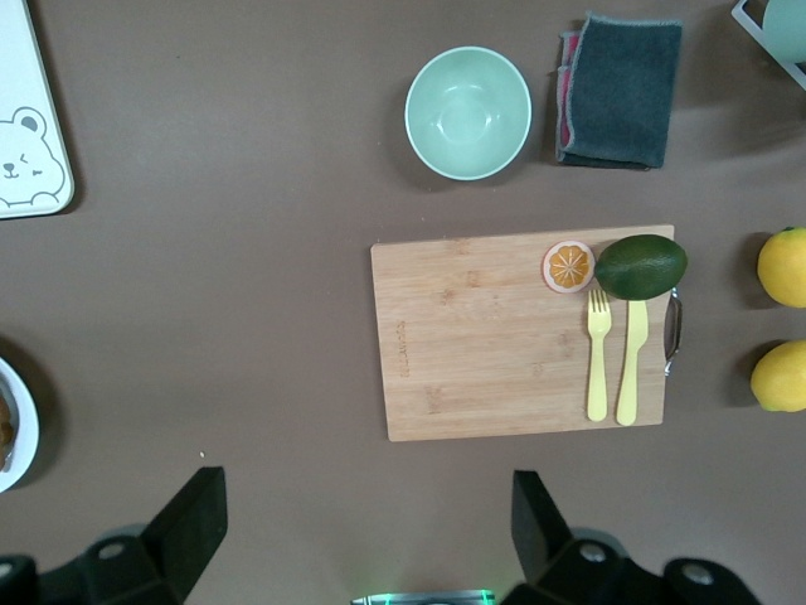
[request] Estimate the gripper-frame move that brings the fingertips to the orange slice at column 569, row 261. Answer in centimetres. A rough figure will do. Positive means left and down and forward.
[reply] [-19, -6, 37]
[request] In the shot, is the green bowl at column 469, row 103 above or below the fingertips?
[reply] above
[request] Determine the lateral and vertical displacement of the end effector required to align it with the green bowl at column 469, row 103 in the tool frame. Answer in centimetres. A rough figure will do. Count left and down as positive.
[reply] [-8, -22]
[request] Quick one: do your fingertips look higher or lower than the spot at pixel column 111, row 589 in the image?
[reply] higher
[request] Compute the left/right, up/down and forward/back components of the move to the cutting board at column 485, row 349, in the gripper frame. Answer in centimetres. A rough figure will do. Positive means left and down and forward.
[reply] [-11, 4, 39]
